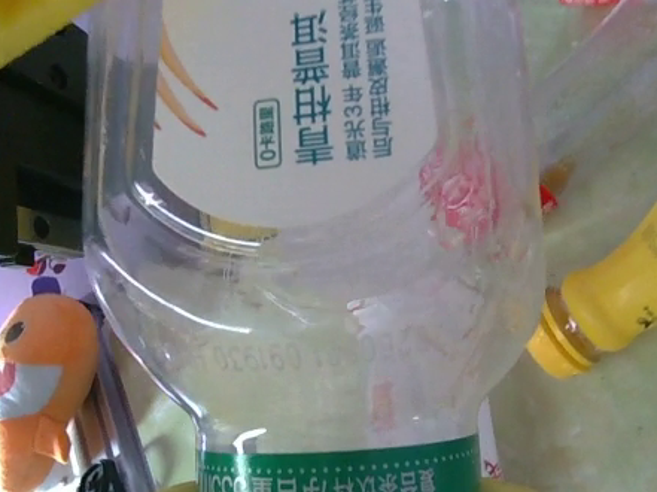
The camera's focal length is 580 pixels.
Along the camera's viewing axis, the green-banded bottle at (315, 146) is 80 millimetres out.
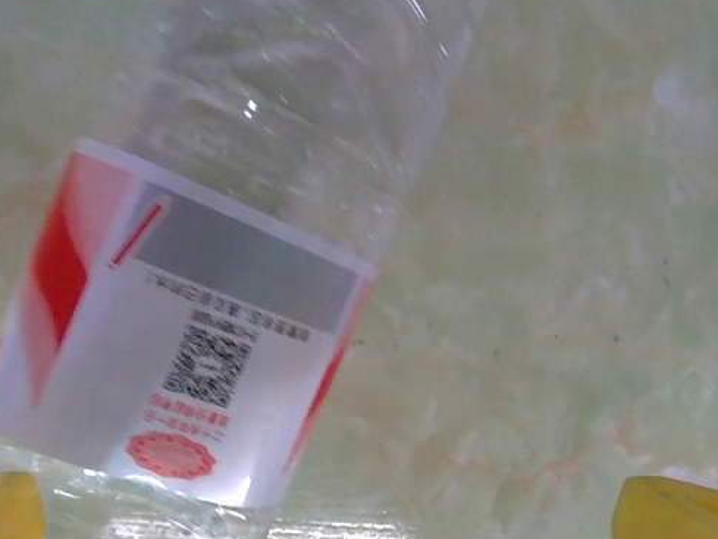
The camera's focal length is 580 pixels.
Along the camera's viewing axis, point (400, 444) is 182 millimetres out.
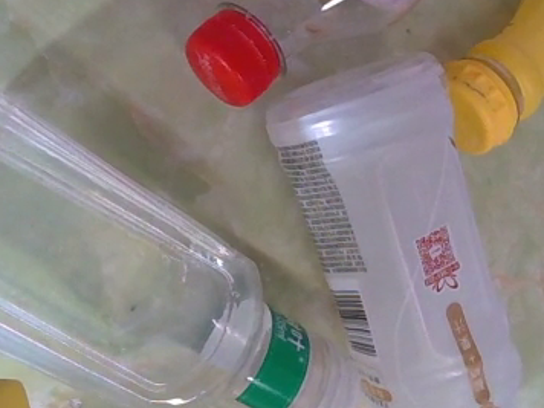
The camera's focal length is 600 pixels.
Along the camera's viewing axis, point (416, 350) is 216 millimetres out.
